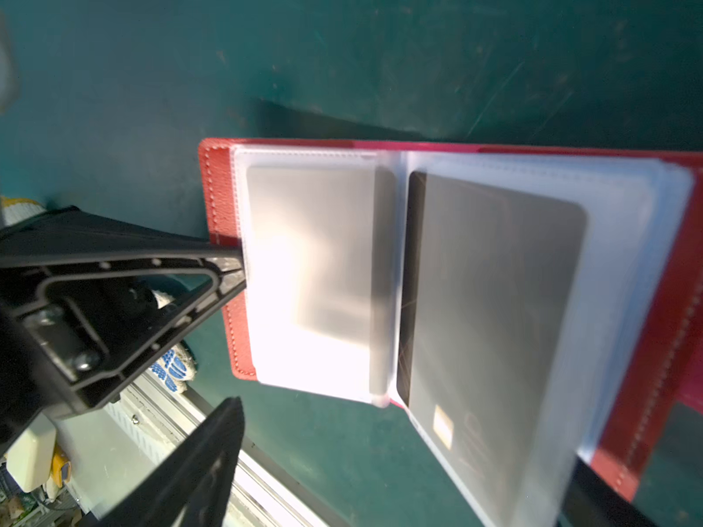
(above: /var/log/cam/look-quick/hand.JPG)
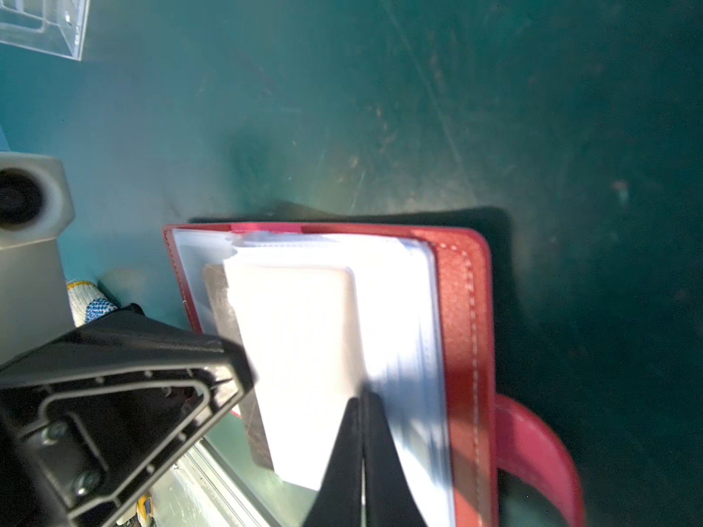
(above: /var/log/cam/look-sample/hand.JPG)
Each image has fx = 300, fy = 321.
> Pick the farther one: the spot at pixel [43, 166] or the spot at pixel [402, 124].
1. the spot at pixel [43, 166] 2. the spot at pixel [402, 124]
1
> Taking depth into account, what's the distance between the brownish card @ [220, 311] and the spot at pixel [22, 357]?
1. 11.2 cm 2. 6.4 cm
2
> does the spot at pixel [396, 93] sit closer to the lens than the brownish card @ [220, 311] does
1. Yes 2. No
1
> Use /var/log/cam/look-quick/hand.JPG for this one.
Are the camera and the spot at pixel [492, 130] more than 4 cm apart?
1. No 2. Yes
2
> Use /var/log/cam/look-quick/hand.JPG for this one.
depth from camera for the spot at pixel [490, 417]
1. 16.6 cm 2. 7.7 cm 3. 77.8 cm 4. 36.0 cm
2
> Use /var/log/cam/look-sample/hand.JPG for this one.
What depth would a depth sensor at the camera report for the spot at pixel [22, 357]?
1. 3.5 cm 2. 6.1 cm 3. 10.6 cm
3
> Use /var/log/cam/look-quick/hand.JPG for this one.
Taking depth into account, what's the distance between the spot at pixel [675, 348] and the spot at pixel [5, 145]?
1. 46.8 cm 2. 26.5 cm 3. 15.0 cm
1
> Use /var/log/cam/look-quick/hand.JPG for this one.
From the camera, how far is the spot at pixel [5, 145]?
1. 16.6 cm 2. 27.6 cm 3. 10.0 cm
2
